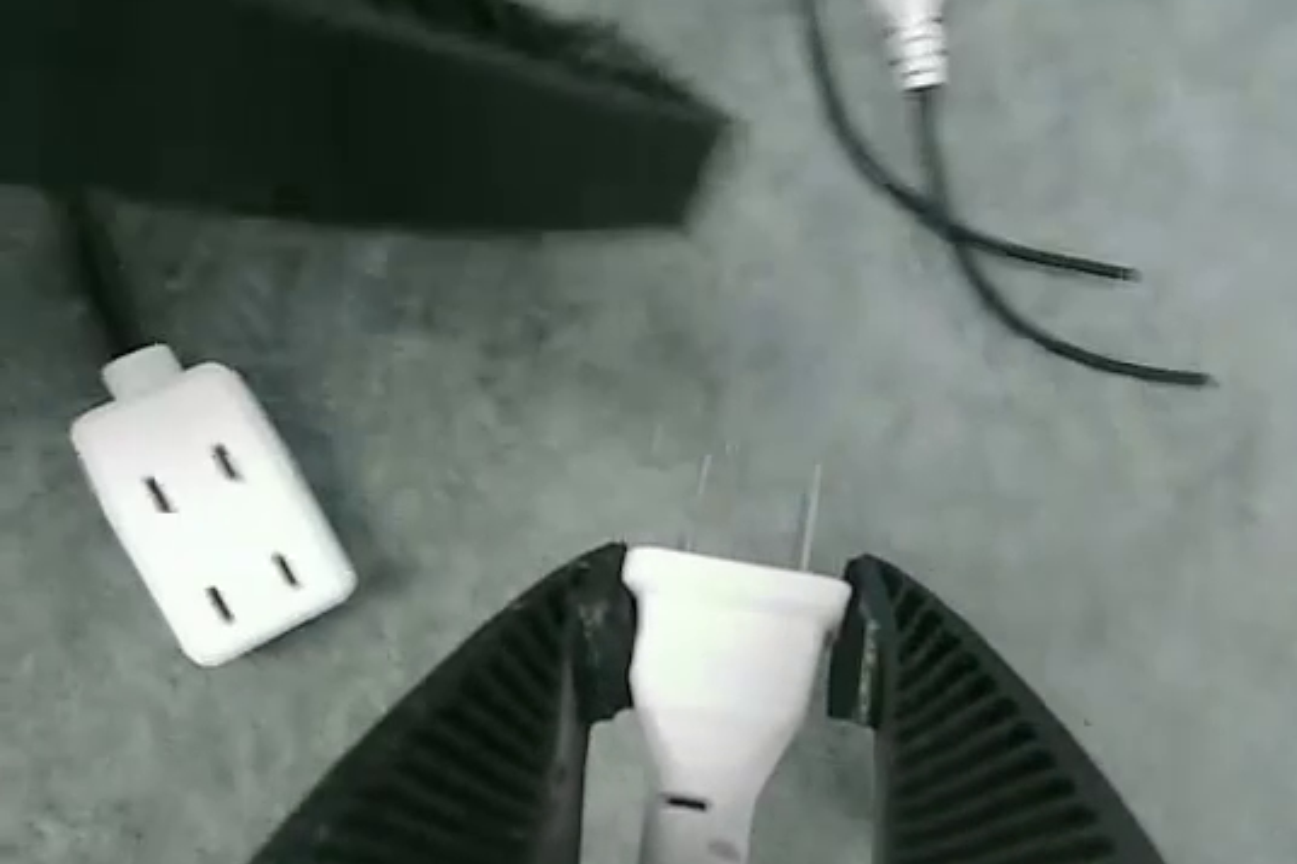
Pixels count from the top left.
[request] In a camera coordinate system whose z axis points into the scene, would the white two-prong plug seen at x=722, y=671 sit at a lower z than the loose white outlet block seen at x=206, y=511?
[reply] Yes
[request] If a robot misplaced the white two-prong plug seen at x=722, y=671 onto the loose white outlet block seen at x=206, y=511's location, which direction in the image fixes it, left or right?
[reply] Right
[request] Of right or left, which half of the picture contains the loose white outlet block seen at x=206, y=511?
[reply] Left
